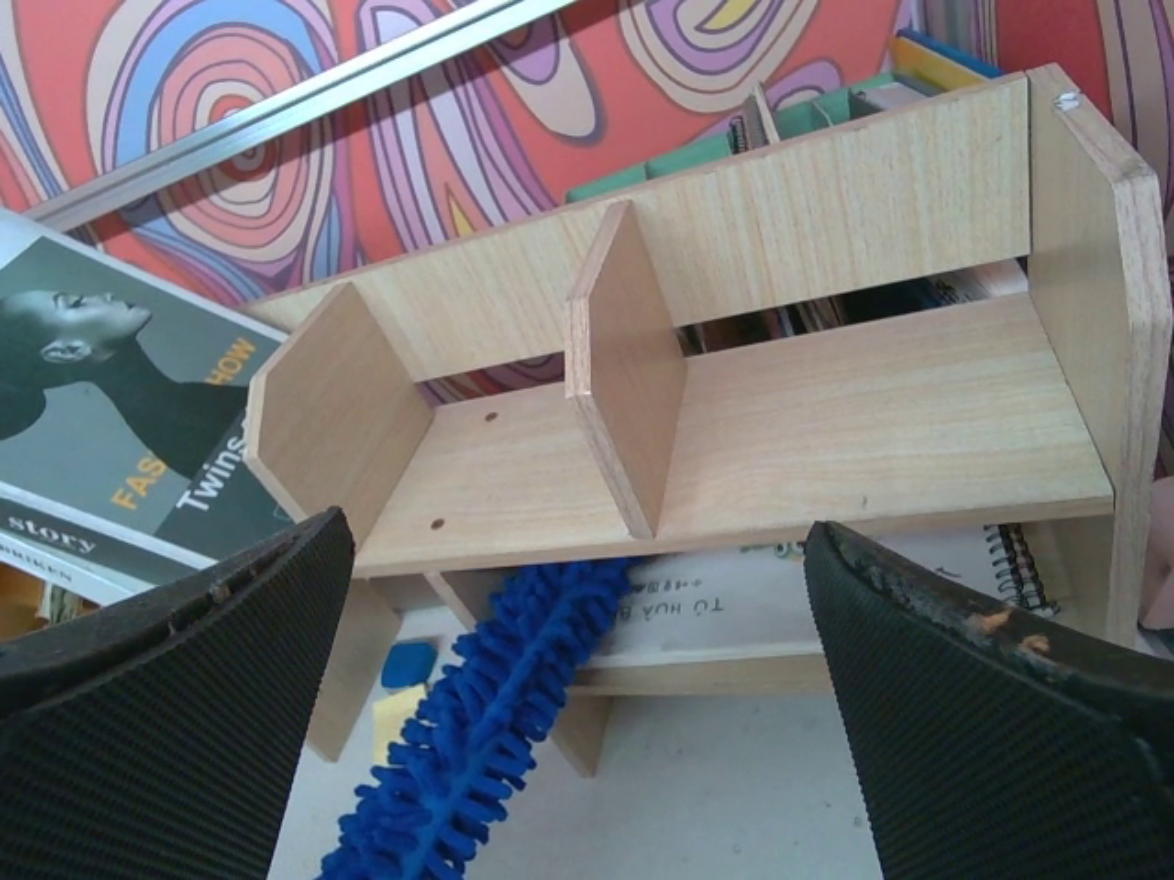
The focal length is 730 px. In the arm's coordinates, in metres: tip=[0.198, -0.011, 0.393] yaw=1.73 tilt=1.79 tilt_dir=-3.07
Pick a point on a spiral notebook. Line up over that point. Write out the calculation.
Spiral notebook: pixel (730, 604)
Spot straight below the gripper: (743, 837)
Offset right in the image ~ -0.003 m
Offset up in the image ~ 0.183 m
Image right, in the arm's axes = (cos(yaw), sin(yaw)) = (cos(1.73), sin(1.73)) = (-0.159, 0.987)
Image up, in the arm's axes = (-sin(yaw), cos(yaw)) = (-0.987, -0.159)
Move = offset right * image right + offset up * image up = -0.003 * (-0.159, 0.987) + 0.183 * (-0.987, -0.159) = (-0.180, -0.032) m
New position = tip + move = (0.198, -0.011) + (-0.180, -0.032) = (0.018, -0.043) m
Distance to move = sqrt((-0.180)**2 + (-0.032)**2) = 0.183 m
Lined up to begin with (within 0.02 m)? 0.183 >= 0.02, so no
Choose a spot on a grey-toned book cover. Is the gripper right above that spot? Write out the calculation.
Grey-toned book cover: pixel (123, 367)
Spot straight below the gripper: (743, 837)
Offset right in the image ~ -0.286 m
Offset up in the image ~ 0.250 m
Image right, in the arm's axes = (cos(yaw), sin(yaw)) = (cos(1.73), sin(1.73)) = (-0.159, 0.987)
Image up, in the arm's axes = (-sin(yaw), cos(yaw)) = (-0.987, -0.159)
Move = offset right * image right + offset up * image up = -0.286 * (-0.159, 0.987) + 0.250 * (-0.987, -0.159) = (-0.201, -0.322) m
New position = tip + move = (0.198, -0.011) + (-0.201, -0.322) = (-0.003, -0.333) m
Distance to move = sqrt((-0.201)**2 + (-0.322)**2) = 0.380 m
Lined up (within 0.02 m)? 0.380 >= 0.02, so no
